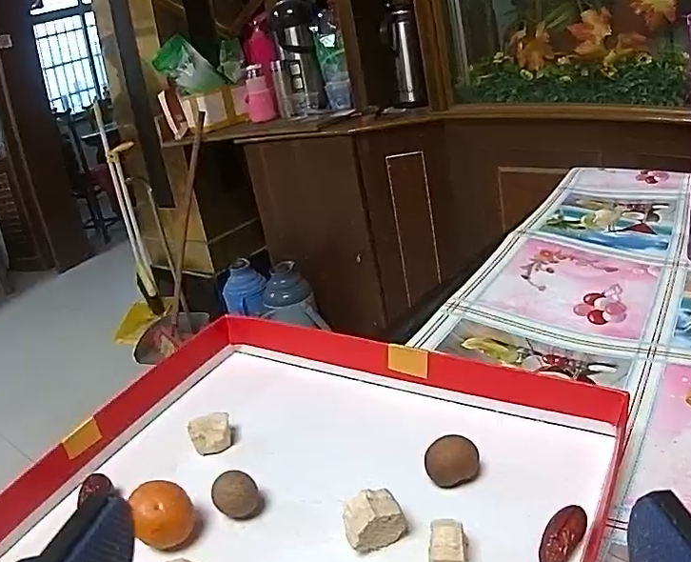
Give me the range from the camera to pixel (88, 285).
3.095 meters.
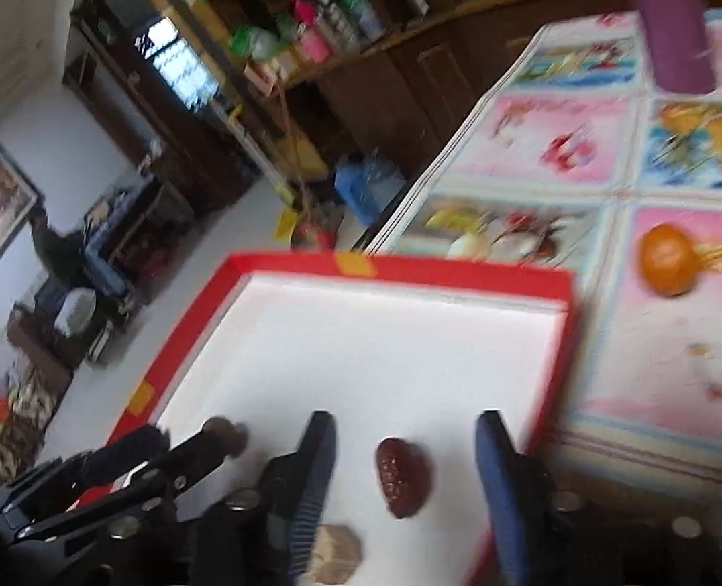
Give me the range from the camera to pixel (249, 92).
1.853 meters.
